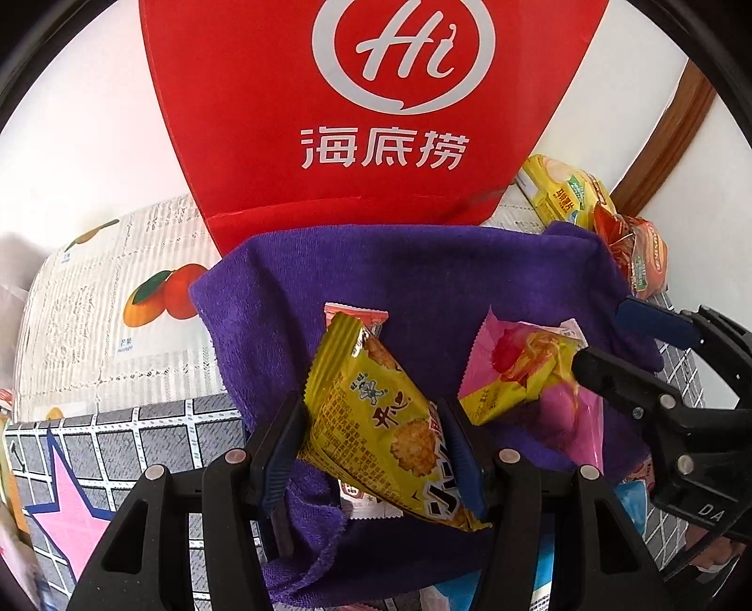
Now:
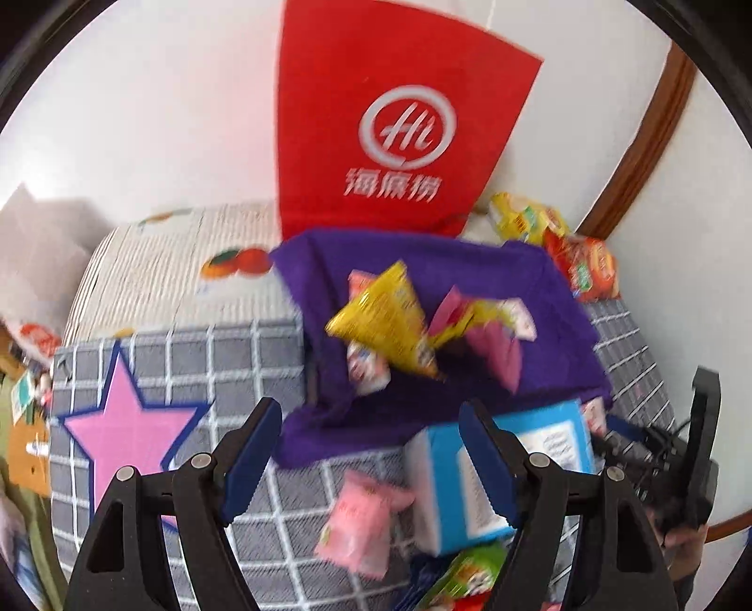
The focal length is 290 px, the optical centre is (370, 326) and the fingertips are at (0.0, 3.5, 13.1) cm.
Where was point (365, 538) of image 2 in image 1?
out of view
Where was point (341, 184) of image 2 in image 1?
[295, 152]
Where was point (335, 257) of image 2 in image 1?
[296, 280]
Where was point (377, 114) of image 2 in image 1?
[343, 15]
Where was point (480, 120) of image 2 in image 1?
[537, 32]
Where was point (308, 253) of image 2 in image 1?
[248, 281]
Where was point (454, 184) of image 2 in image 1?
[489, 141]
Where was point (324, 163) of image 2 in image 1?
[259, 118]
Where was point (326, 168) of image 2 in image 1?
[263, 127]
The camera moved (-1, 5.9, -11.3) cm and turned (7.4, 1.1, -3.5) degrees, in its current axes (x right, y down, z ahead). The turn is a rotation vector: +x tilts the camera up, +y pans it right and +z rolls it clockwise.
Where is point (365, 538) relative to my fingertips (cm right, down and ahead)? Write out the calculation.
In image 1: out of view, so can't triangulate
Depth: about 15.8 cm
Right of the camera: about -0.3 cm
Down from the camera: about 14.4 cm
Offset = (right, down, depth) - fingertips = (-0.3, 14.4, 15.8) - (0.0, 3.5, 13.1) = (-0.3, 10.9, 2.7) cm
If I closed now, would that point be between the fingertips? no
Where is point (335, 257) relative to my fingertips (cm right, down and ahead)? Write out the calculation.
In image 1: (296, 280)
Lens distortion: small
Corrected for the turn = (296, 280) rotated by (-7.4, -1.1, 3.5) degrees = (293, 313)
Parallax in y = 313 - 257 = 56 px
Pixels from centre = 313 - 326 = -13 px
Depth = (focal length * move down - pixels from centre * move ahead) / parallax = (290 * 5.9 - (-13) * (-11.3)) / 56 = (1711 - 146.9) / 56 = 1564.1 / 56 = 27.9 cm
Right of the camera: about -3.4 cm
Down from the camera: about -6.8 cm
Offset = (right, down, depth) - fingertips = (-3.4, -6.8, 27.9) - (0.0, 3.5, 13.1) = (-3.4, -10.3, 14.8) cm
If I closed now, would that point be between the fingertips? no
